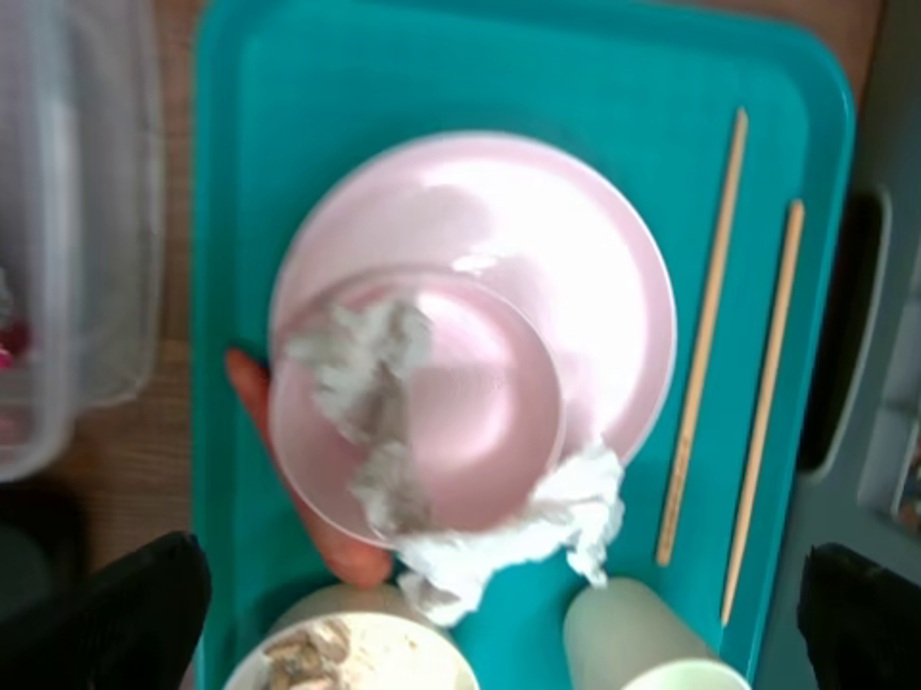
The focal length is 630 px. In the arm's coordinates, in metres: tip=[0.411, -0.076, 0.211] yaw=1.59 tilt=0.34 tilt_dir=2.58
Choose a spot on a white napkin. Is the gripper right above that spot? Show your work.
White napkin: pixel (361, 355)
Spot straight below the gripper: (429, 363)
Gap right in the image ≈ -0.026 m
Gap up in the image ≈ 0.003 m
Image right, in the arm's axes = (cos(yaw), sin(yaw)) = (cos(1.59), sin(1.59)) = (-0.019, 1.000)
Image up, in the arm's axes = (-sin(yaw), cos(yaw)) = (-1.000, -0.019)
Move = gap right × image right + gap up × image up = -0.026 × (-0.019, 1.000) + 0.003 × (-1.000, -0.019) = (-0.003, -0.026) m
New position = tip + move = (0.411, -0.076) + (-0.003, -0.026) = (0.408, -0.102) m
Distance to move = √((-0.003)² + (-0.026)²) = 0.026 m
Lined up (within 0.02 m)? 0.026 ≥ 0.02, so no
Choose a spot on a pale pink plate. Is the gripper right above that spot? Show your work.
Pale pink plate: pixel (476, 204)
Spot straight below the gripper: (429, 363)
Gap right in the image ≈ 0.025 m
Gap up in the image ≈ 0.065 m
Image right, in the arm's axes = (cos(yaw), sin(yaw)) = (cos(1.59), sin(1.59)) = (-0.019, 1.000)
Image up, in the arm's axes = (-sin(yaw), cos(yaw)) = (-1.000, -0.019)
Move = gap right × image right + gap up × image up = 0.025 × (-0.019, 1.000) + 0.065 × (-1.000, -0.019) = (-0.065, 0.024) m
New position = tip + move = (0.411, -0.076) + (-0.065, 0.024) = (0.346, -0.052) m
Distance to move = √((-0.065)² + 0.024²) = 0.069 m
Lined up (within 0.02 m)? 0.069 ≥ 0.02, so no
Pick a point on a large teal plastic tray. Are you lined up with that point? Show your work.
Large teal plastic tray: pixel (336, 77)
Spot straight below the gripper: (429, 363)
Gap right in the image ≈ -0.036 m
Gap up in the image ≈ 0.119 m
Image right, in the arm's axes = (cos(yaw), sin(yaw)) = (cos(1.59), sin(1.59)) = (-0.019, 1.000)
Image up, in the arm's axes = (-sin(yaw), cos(yaw)) = (-1.000, -0.019)
Move = gap right × image right + gap up × image up = -0.036 × (-0.019, 1.000) + 0.119 × (-1.000, -0.019) = (-0.118, -0.038) m
New position = tip + move = (0.411, -0.076) + (-0.118, -0.038) = (0.293, -0.114) m
Distance to move = √((-0.118)² + (-0.038)²) = 0.124 m
Lined up (within 0.02 m)? 0.124 ≥ 0.02, so no
